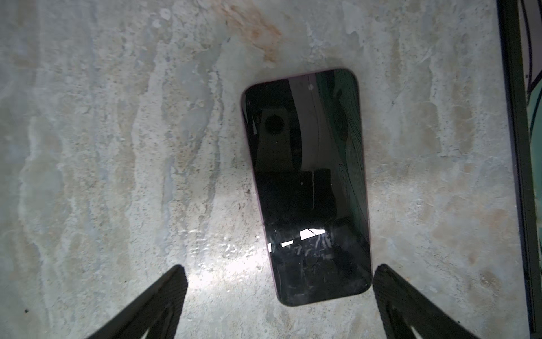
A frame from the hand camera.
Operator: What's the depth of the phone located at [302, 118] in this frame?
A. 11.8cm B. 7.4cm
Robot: A. 11.8cm
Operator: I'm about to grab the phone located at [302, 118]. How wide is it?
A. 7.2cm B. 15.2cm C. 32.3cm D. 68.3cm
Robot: A. 7.2cm
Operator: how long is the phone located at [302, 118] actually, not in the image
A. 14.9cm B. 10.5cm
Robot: A. 14.9cm
